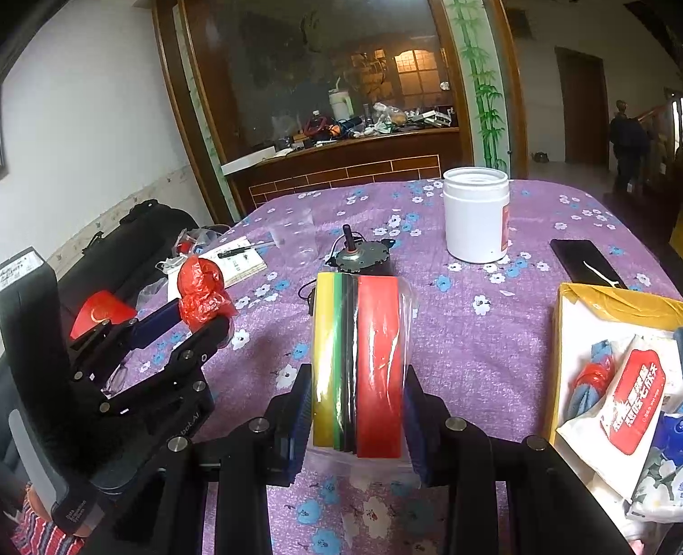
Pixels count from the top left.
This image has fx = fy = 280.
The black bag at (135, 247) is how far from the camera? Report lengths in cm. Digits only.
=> 109.1
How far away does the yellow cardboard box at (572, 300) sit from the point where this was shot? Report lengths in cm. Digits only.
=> 18.9
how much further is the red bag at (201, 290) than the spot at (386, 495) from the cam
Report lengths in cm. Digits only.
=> 4.0
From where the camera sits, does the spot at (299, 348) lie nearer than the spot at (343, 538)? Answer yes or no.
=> No
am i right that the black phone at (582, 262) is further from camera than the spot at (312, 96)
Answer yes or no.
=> No
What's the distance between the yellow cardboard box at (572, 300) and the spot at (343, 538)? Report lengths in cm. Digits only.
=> 26.6
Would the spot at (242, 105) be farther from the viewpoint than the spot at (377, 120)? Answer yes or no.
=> Yes
